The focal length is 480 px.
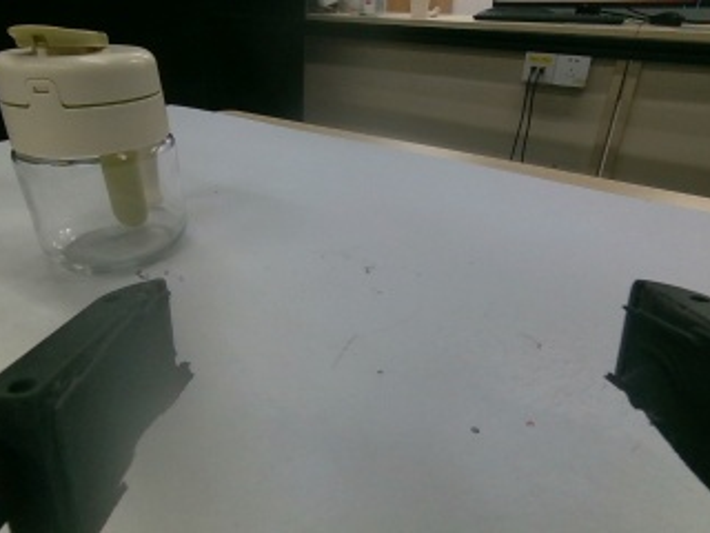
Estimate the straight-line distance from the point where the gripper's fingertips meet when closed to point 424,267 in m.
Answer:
0.179

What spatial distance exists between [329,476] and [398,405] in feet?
0.138

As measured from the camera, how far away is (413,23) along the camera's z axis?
4.756ft

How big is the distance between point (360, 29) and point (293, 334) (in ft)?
5.107

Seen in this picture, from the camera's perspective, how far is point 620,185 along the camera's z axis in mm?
477

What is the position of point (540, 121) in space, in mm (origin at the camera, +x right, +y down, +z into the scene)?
(549, -431, 1431)

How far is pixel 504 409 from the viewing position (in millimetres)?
192

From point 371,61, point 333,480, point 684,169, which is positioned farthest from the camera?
point 371,61

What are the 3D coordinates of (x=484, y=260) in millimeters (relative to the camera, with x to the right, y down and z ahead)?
(79, -3, 296)

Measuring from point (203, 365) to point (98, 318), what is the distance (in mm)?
146

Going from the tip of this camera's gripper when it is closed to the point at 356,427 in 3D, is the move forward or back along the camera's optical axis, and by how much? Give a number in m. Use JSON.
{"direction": "forward", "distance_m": 0.071}

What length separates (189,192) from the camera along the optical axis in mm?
388

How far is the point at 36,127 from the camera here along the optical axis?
231mm

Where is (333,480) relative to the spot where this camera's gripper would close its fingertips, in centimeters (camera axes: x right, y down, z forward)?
(-1.5, 6.6, 5.1)

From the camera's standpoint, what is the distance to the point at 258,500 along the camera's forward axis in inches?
6.18

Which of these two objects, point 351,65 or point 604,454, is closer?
point 604,454

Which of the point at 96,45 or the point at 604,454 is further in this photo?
the point at 96,45

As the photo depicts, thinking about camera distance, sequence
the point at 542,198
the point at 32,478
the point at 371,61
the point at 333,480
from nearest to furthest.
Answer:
the point at 32,478 < the point at 333,480 < the point at 542,198 < the point at 371,61

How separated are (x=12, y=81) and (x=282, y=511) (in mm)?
225

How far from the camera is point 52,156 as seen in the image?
23.7 cm

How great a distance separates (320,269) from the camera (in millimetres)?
285

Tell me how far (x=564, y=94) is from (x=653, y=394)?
4.916 ft

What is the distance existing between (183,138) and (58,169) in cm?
29.7

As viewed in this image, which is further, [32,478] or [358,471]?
[358,471]

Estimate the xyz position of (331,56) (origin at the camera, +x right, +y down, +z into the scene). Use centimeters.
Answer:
(-8.0, -72.5, 166.1)

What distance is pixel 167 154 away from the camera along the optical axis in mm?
275

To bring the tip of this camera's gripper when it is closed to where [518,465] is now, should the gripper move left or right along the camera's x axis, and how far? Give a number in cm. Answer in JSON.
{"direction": "right", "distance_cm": 5.0}
